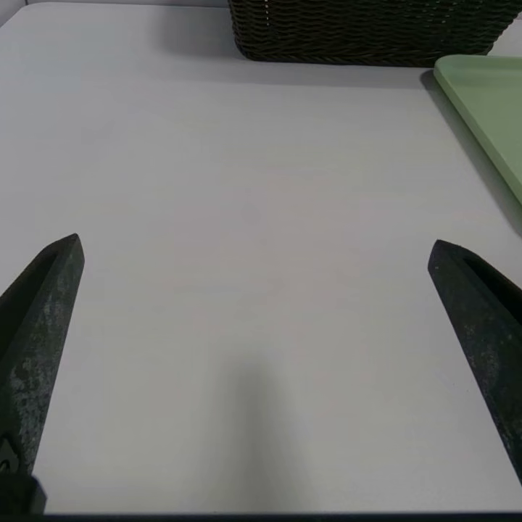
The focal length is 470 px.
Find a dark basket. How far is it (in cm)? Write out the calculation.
Position in the image: (318, 31)
Opposite edges: (234, 33), (500, 33)
Size in pixels = 500 − 234 = 266 px
True size ≈ 23.4 cm
Distance from the camera = focal length × true size / size in pixels = 470 × 23.4 / 266 = 41.3 cm
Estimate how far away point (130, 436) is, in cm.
17.8
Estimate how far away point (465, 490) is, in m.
0.166
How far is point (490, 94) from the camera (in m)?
0.392
